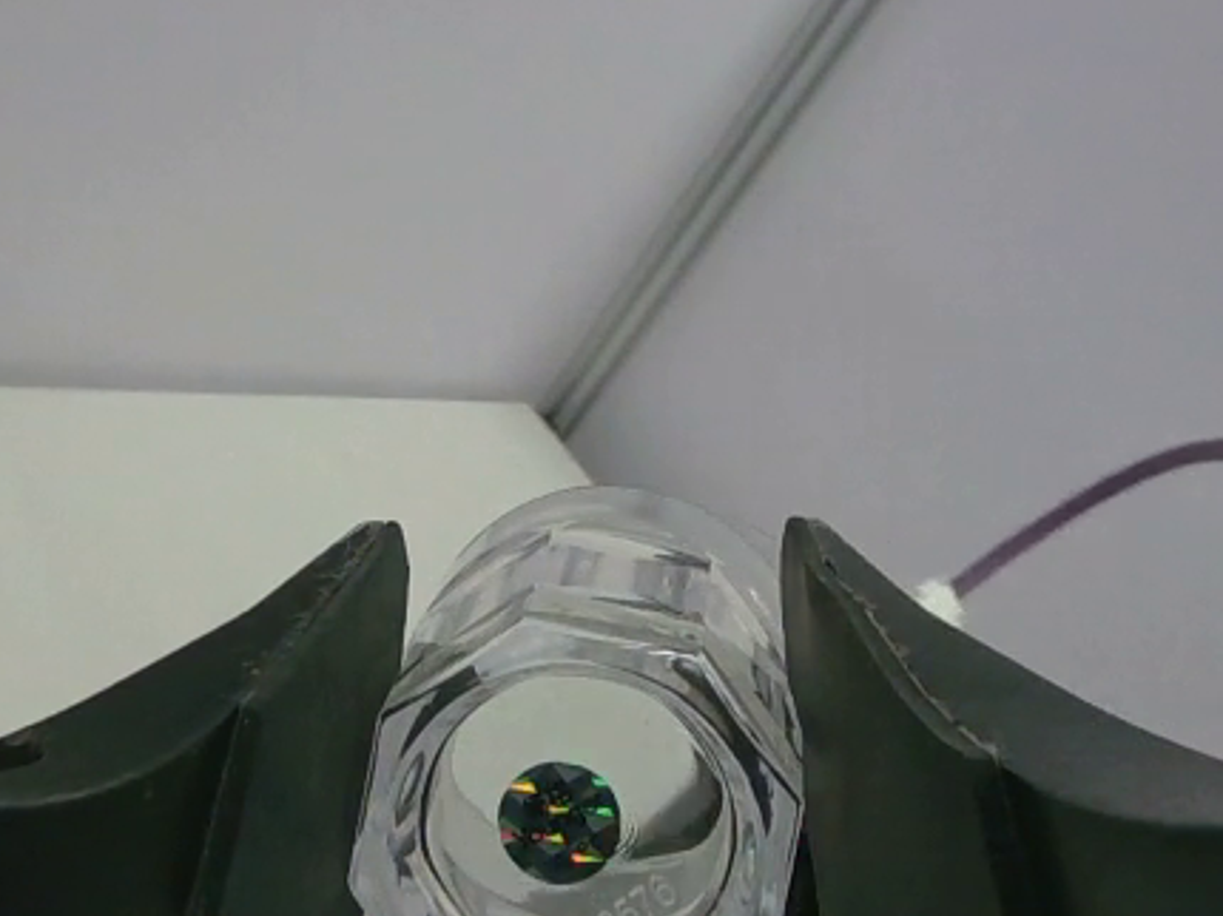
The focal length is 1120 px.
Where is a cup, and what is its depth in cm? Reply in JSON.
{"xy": [584, 817], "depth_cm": 12.0}
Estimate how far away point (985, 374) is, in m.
0.771
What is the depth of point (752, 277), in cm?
89.3
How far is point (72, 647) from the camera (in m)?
0.524
